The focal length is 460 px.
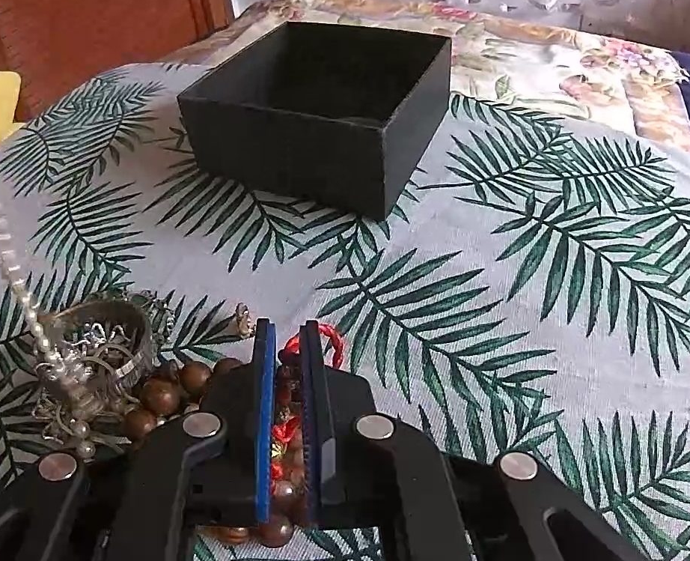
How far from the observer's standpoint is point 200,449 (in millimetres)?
76

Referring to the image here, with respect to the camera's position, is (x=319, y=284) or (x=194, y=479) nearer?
(x=194, y=479)

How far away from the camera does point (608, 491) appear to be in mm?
141

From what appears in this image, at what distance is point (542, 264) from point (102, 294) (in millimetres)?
225

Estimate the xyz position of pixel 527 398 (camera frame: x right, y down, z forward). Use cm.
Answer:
(7.4, 4.8, 17.1)

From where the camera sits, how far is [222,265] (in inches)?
8.97

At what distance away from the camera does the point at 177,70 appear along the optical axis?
1.319 feet

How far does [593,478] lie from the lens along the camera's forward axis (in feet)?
0.48

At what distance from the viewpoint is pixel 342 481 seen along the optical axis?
0.08 meters

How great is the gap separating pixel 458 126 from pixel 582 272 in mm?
139

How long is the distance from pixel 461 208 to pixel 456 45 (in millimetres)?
1010

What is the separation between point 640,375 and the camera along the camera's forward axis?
16.9 cm

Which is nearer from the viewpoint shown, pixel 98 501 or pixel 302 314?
pixel 98 501

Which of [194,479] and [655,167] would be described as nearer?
[194,479]

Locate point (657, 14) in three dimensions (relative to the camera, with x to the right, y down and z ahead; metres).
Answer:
(1.419, -1.065, 1.412)

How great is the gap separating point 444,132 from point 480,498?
0.26 m

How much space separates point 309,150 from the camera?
22.3 cm

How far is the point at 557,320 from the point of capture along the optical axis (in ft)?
0.63

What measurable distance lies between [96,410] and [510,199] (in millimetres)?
232

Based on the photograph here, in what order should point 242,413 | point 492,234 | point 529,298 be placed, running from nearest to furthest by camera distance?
point 242,413, point 529,298, point 492,234

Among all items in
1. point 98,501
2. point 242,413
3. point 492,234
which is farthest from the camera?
point 492,234

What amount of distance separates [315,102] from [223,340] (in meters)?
0.21

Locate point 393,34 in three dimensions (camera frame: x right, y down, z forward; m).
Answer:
(0.036, -0.162, 0.276)
